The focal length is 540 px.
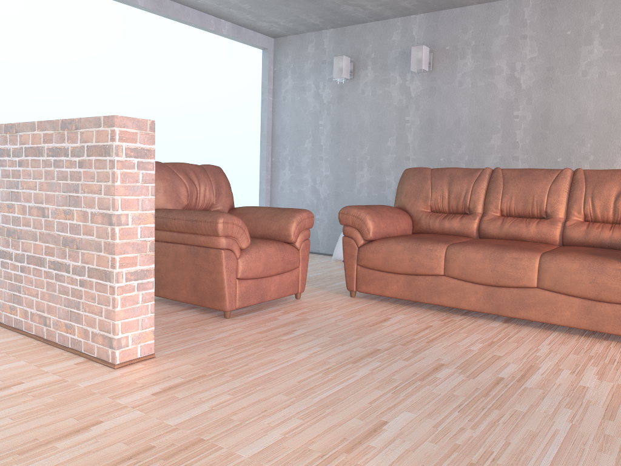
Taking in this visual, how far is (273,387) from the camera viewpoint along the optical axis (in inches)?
83.6

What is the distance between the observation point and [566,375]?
92.9 inches

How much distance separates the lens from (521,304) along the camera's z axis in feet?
10.3

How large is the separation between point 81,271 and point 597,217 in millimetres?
3122

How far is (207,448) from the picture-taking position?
163 centimetres

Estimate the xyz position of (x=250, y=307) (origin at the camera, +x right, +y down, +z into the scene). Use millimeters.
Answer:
(-382, 479, 3438)

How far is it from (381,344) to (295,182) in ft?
12.2

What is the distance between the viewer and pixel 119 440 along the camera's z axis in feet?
5.45

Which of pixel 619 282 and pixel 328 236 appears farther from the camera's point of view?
pixel 328 236

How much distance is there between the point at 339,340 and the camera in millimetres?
2793

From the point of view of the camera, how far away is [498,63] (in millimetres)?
4824

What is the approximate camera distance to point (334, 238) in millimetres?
5959

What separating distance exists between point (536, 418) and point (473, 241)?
1.74m

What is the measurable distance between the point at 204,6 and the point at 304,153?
1.85 meters

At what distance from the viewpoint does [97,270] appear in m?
2.31

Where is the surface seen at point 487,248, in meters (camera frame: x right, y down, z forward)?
(1.08, 0.09, 3.27)

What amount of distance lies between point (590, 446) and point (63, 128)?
240 centimetres

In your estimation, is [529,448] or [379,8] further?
[379,8]

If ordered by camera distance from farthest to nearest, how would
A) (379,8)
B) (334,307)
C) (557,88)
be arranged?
(379,8), (557,88), (334,307)

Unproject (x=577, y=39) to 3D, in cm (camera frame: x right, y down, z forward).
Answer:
(221, -160, 445)

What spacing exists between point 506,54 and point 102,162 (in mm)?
3863

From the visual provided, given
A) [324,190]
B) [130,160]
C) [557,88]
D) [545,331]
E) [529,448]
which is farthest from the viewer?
[324,190]
